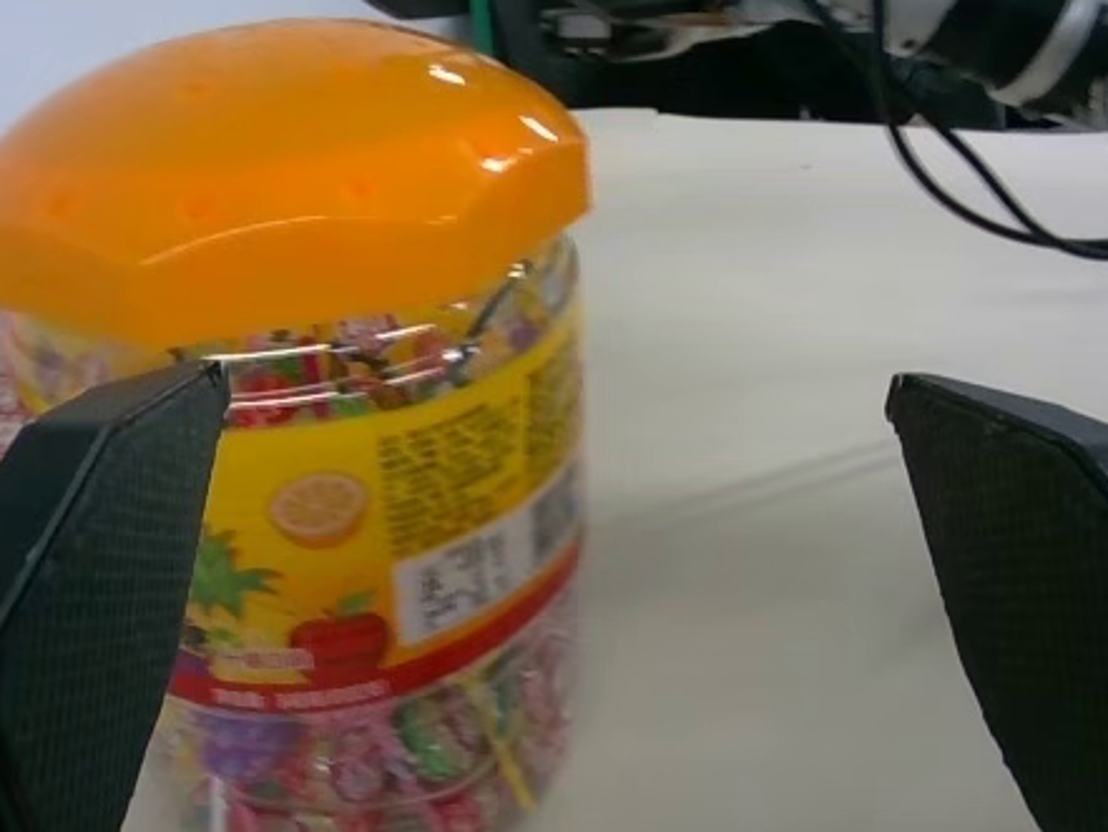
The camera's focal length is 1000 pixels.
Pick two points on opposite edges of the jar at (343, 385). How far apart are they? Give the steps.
Physical size ≈ 21.4 cm
Endpoints: (204, 35), (516, 820)
Apparent size = √((516 − 204)² + (820 − 35)²) = 845 px
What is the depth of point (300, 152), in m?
0.174
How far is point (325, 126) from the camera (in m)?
0.179
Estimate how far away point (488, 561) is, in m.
0.211
